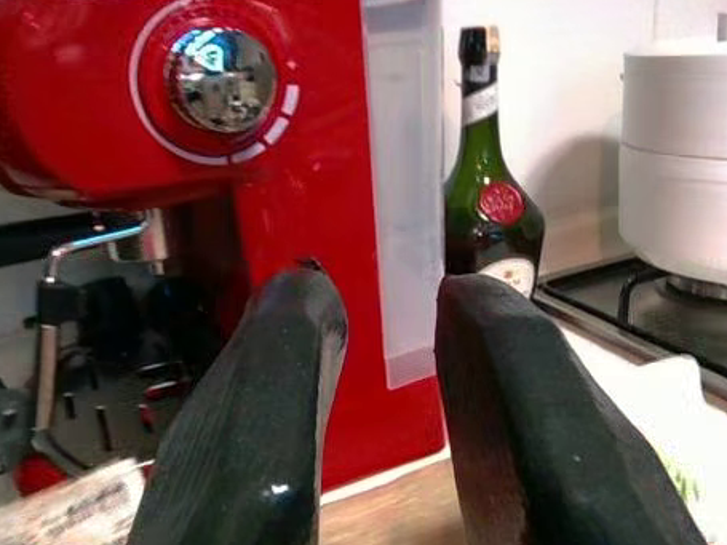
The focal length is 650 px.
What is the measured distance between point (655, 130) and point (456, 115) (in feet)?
0.573

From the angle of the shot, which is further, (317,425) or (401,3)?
(401,3)

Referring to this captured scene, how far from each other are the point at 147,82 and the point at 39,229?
127 mm

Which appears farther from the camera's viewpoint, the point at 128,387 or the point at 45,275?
the point at 128,387

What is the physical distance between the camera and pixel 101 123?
0.260m

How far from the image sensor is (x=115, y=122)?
0.262 meters

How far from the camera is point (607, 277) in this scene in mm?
619

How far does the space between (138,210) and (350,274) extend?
4.30 inches

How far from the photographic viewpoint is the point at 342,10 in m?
0.293

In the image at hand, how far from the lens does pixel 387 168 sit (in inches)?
13.11

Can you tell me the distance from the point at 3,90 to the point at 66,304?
0.342ft

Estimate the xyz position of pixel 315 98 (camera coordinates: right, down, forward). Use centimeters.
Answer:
(-2.3, -8.1, 29.9)

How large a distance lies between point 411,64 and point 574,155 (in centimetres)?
39.9

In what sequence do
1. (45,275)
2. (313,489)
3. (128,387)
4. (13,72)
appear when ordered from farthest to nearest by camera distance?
(128,387), (45,275), (13,72), (313,489)

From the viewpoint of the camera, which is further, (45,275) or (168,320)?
(168,320)

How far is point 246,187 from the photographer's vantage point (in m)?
0.304

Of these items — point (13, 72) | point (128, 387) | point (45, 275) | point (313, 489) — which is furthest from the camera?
point (128, 387)

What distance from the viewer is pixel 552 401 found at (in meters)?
0.066

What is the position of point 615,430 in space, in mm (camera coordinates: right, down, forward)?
(24, 15, 65)

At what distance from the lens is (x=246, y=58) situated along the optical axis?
0.896ft

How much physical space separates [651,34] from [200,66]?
1.902 ft

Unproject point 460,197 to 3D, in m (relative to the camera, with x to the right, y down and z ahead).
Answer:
(0.077, -0.060, 0.520)

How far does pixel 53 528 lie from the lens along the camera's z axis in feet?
0.978
